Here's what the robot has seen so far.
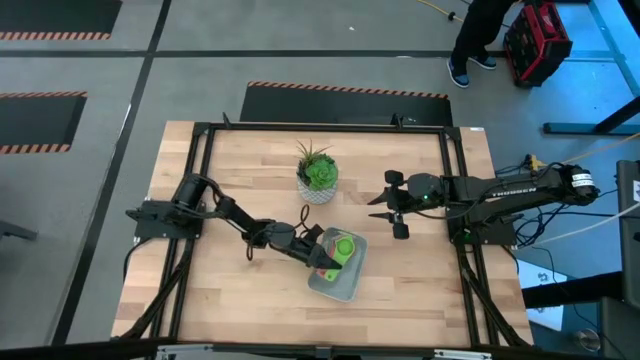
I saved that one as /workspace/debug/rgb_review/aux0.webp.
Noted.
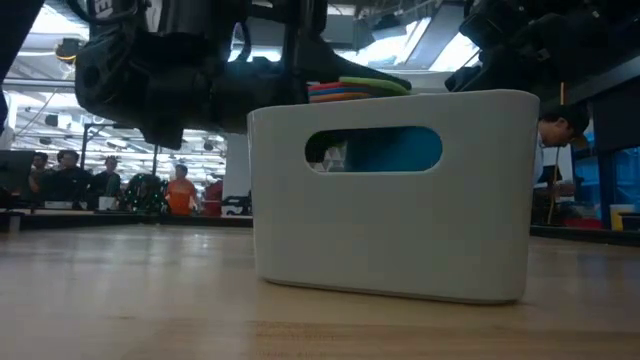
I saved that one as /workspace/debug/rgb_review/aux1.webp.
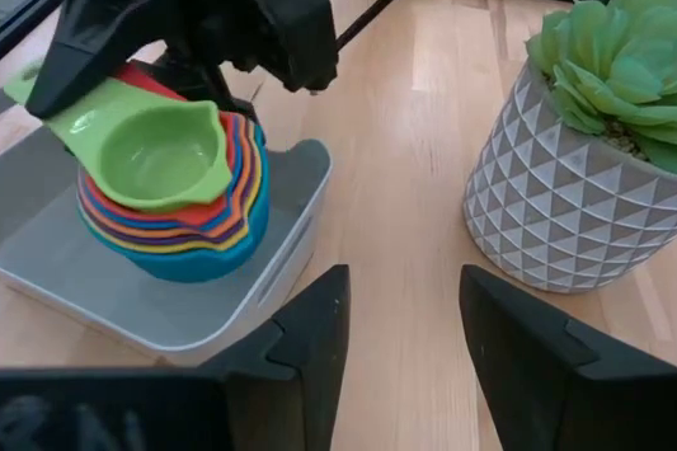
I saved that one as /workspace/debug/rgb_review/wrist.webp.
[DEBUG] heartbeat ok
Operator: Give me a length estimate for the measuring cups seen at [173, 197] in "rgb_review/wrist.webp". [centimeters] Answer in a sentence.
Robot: It comes to about 8 cm.
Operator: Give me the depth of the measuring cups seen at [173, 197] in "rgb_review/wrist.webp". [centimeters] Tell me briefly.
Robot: Close to 16 cm.
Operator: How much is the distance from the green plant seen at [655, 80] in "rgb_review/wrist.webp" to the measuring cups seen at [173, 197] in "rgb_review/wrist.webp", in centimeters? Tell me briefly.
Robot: Best guess: 21 cm.
